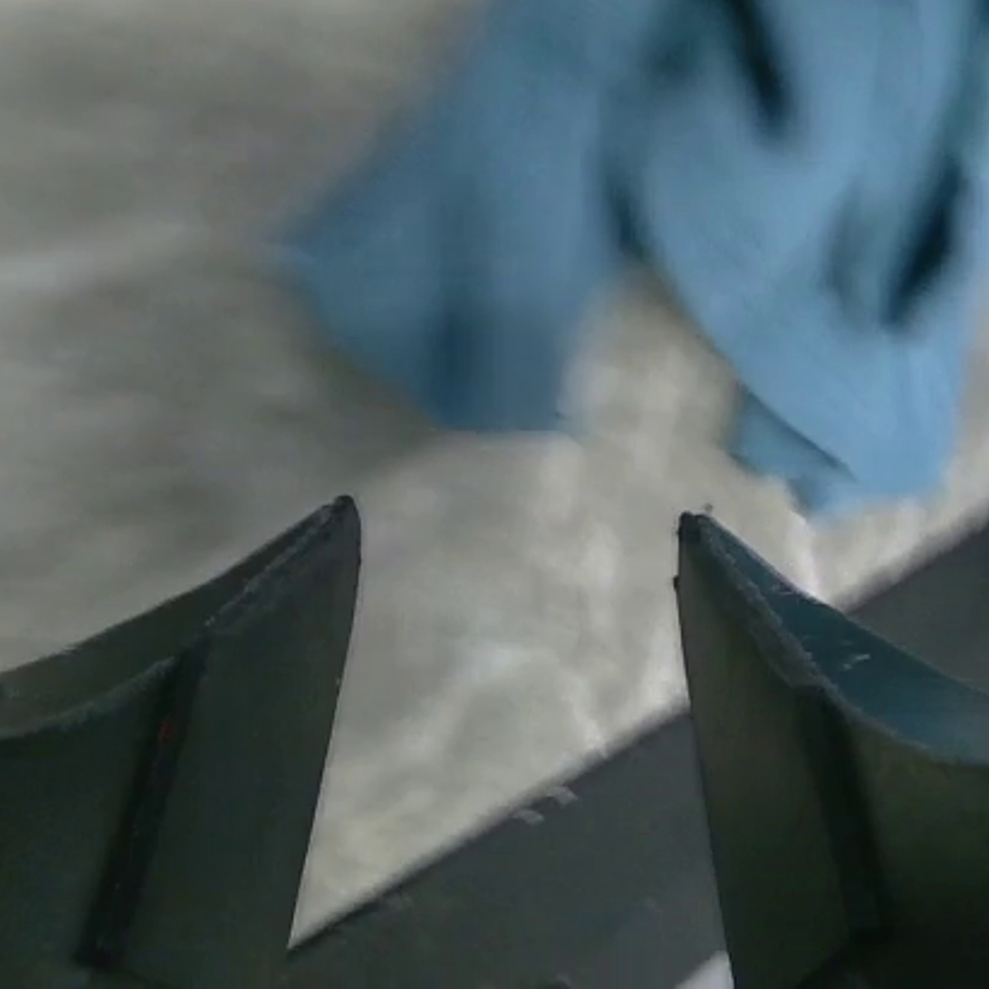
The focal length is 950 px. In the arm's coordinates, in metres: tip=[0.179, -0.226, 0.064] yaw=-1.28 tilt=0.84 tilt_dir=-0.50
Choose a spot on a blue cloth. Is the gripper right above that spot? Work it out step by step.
Blue cloth: at (773, 68)
Spot straight below the gripper: (358, 436)
Error right in the image ≈ 0.065 m
Error up in the image ≈ 0.070 m
Image right, in the arm's axes = (cos(yaw), sin(yaw)) = (cos(-1.28), sin(-1.28)) = (0.287, -0.958)
Image up, in the arm's axes = (-sin(yaw), cos(yaw)) = (0.958, 0.287)
Move = error right · image right + error up · image up = 0.065 · (0.287, -0.958) + 0.070 · (0.958, 0.287) = (0.086, -0.042) m
Goal = tip + move = (0.179, -0.226) + (0.086, -0.042) = (0.265, -0.268) m
Distance to move = √(0.086² + (-0.042)²) = 0.096 m
Lined up (within 0.02 m)? 0.096 ≥ 0.02, so no
